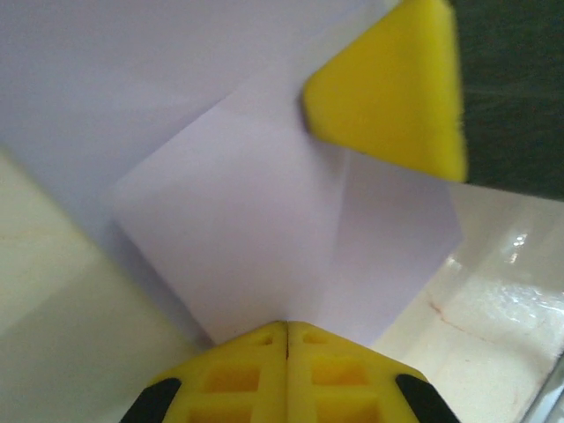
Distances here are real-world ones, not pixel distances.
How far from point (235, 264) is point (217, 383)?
0.03 meters

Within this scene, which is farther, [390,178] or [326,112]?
[390,178]

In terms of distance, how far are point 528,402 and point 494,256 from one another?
0.11m

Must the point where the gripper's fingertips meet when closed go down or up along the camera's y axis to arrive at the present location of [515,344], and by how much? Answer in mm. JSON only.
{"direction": "down", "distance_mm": 34}

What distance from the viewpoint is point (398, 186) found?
113mm

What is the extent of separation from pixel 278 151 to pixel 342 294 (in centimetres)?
5.0

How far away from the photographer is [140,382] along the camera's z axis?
8.1 centimetres

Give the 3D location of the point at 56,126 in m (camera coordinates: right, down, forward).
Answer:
(-0.042, -0.016, 0.064)

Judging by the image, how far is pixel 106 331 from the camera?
0.245ft

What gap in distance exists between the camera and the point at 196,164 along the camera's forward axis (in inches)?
3.11

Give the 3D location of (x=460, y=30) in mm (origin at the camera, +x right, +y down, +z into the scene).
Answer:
(29, -29, 56)

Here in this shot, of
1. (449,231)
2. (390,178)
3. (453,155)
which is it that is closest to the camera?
(453,155)

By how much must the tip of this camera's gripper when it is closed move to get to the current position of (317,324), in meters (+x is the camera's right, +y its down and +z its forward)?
(0.009, 0.000, 0.012)

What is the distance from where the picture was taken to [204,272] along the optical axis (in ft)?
0.28

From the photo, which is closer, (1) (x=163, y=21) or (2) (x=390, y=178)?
(1) (x=163, y=21)

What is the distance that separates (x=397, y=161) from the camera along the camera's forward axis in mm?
69

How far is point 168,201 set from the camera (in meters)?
0.08

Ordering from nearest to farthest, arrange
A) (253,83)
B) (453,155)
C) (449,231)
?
(453,155), (253,83), (449,231)

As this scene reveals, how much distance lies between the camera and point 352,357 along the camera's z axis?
0.233 ft

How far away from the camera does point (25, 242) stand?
0.07 meters

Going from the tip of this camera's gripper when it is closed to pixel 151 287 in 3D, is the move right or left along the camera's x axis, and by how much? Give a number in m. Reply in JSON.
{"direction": "left", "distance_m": 0.031}

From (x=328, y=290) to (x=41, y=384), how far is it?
0.240ft

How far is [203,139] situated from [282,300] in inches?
1.92

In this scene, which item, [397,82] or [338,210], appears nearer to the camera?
[397,82]

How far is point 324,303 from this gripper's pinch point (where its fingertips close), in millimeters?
18

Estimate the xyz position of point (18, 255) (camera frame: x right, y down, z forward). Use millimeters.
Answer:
(-50, 8, 64)
